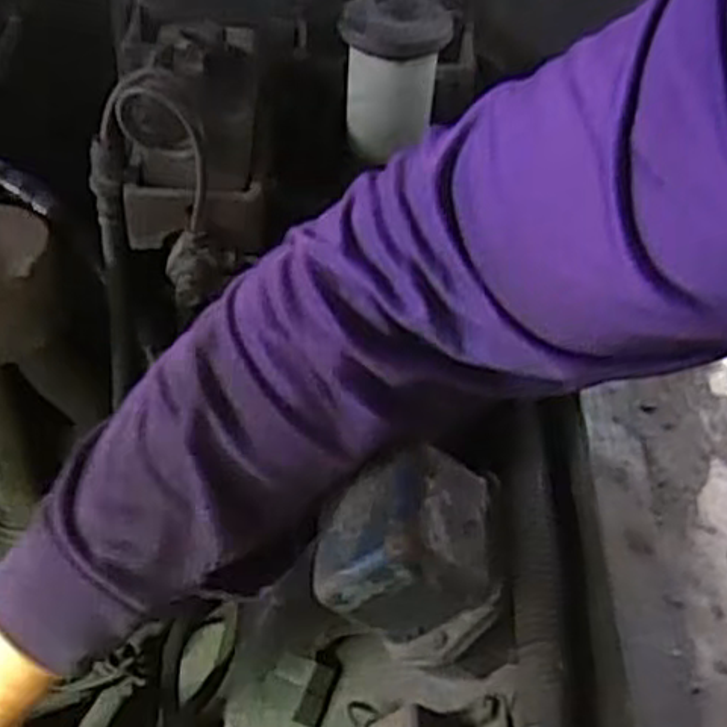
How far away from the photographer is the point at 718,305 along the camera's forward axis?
0.293 meters

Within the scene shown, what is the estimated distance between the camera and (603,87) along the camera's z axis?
297 millimetres

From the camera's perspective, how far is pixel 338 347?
1.176ft

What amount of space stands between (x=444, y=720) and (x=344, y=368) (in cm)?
14.2

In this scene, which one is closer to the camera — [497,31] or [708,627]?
[708,627]

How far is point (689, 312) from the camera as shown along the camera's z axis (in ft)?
0.975

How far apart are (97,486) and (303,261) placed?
12.0 centimetres

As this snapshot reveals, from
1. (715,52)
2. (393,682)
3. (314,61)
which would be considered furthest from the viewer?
(314,61)

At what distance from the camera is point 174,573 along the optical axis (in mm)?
384

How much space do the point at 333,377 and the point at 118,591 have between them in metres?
0.120

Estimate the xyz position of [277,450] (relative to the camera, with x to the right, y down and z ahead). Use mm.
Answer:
(-32, 33, 372)

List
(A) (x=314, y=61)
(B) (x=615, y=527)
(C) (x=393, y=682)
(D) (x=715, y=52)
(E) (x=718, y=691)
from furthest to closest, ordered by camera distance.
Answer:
(A) (x=314, y=61) > (C) (x=393, y=682) > (B) (x=615, y=527) > (E) (x=718, y=691) > (D) (x=715, y=52)

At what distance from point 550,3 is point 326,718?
456mm

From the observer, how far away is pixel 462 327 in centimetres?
34.8

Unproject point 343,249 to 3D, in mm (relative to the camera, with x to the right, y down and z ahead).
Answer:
(-8, -40, 362)

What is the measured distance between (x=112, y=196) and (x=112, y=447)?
18.8cm

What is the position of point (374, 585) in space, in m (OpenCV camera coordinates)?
(0.004, 0.082, 0.362)

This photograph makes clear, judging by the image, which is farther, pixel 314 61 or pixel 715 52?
pixel 314 61

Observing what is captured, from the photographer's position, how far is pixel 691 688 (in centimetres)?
32.8

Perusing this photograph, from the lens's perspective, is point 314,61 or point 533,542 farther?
point 314,61

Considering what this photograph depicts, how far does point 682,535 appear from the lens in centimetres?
37.7

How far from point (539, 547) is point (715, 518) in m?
0.068

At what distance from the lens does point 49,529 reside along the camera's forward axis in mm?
388
